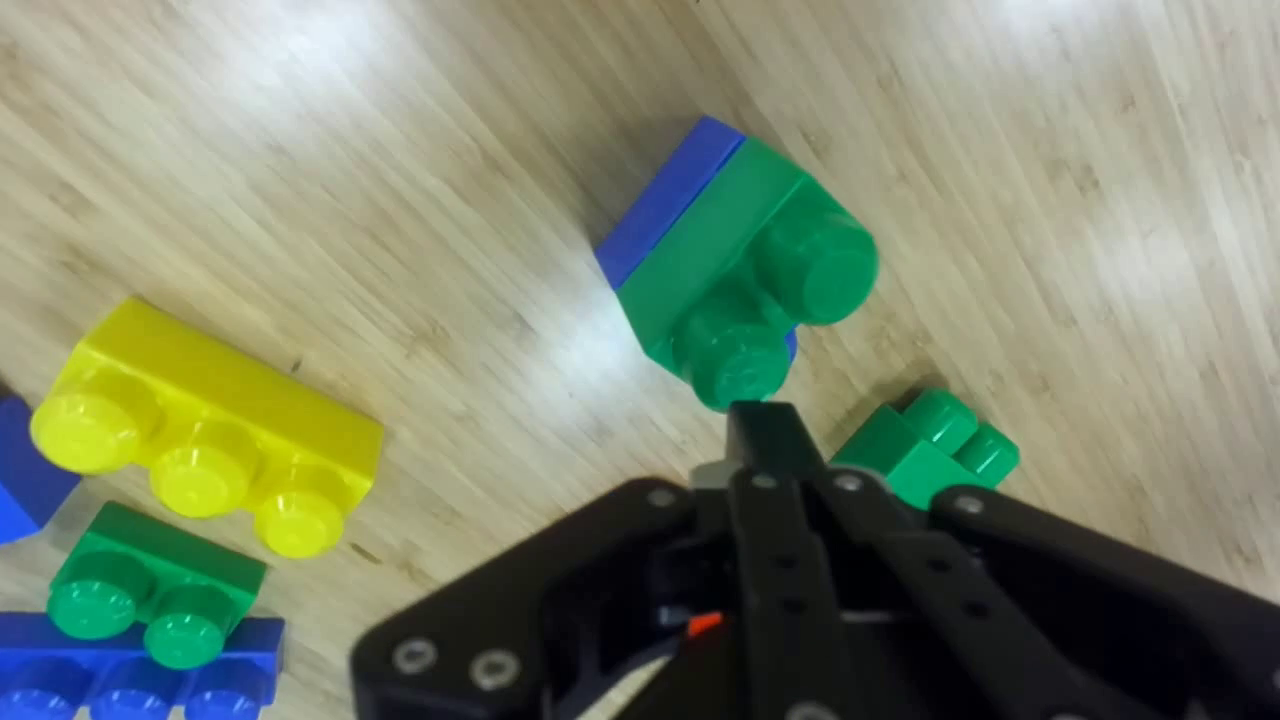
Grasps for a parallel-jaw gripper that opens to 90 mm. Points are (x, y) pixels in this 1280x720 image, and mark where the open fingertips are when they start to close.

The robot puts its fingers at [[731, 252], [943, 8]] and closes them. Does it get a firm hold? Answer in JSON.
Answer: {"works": false, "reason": "slips"}

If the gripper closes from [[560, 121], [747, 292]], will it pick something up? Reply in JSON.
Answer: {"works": false, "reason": "finger_hits_object"}

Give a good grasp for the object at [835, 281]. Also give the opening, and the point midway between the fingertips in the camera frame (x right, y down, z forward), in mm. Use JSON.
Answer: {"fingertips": [[632, 381], [846, 153]], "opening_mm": 88, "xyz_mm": [27, -26, 211]}

